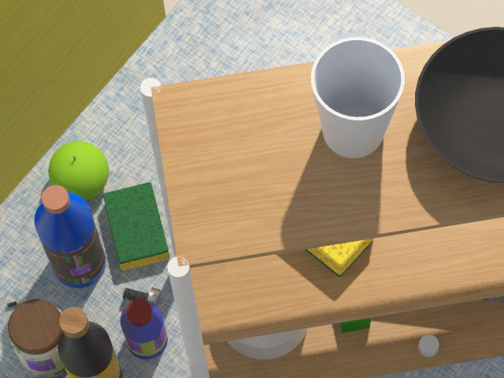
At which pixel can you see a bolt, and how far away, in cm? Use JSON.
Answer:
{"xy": [150, 297], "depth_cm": 184.1}

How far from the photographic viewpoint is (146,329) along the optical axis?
5.780 feet

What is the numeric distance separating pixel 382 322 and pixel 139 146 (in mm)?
391

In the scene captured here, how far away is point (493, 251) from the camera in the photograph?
1626 mm

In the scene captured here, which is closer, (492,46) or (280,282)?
(492,46)

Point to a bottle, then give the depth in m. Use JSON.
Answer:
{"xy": [143, 329], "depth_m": 1.760}

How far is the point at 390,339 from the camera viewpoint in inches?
72.22

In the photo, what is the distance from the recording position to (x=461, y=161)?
1.395 m

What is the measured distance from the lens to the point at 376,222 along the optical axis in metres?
1.391

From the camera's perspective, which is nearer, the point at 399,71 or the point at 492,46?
the point at 399,71

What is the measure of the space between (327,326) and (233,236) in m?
0.484

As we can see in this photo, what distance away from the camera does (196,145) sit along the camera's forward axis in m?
1.426

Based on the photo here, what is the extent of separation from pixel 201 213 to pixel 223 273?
0.775 feet

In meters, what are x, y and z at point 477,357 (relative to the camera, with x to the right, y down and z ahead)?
(0.272, 0.204, 1.823)

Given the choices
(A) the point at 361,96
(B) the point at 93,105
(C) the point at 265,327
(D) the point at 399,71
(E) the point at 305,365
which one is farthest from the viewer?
(B) the point at 93,105

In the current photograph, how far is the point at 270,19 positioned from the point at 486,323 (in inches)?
19.90

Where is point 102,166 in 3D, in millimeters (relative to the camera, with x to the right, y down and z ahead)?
(-186, -28, 1886)

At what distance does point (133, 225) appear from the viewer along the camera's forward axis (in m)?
1.878

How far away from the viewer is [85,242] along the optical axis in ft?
5.791
